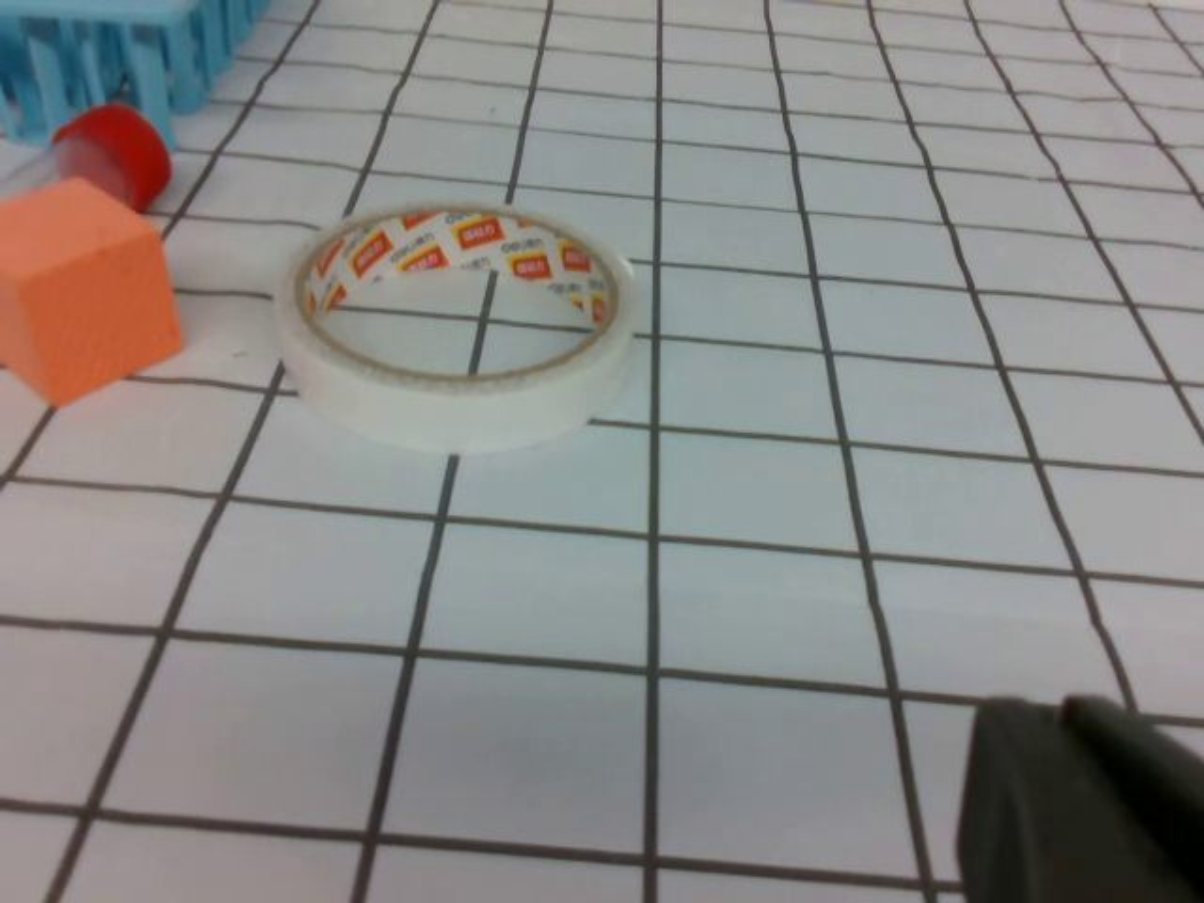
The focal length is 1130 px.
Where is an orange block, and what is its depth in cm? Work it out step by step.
Position in the image: (89, 318)
Endpoints: (56, 184), (99, 387)
Size in pixels = √((99 - 56)² + (387 - 184)²) = 208 px
Real size ≈ 5.5 cm
Distance from the camera = focal length × real size / size in pixels = 1130 × 5.5 / 208 = 29.9 cm
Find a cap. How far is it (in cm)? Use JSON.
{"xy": [115, 126], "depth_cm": 37.0}
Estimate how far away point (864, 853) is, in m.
0.23
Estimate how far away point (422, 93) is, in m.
0.47
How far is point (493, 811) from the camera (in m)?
0.23
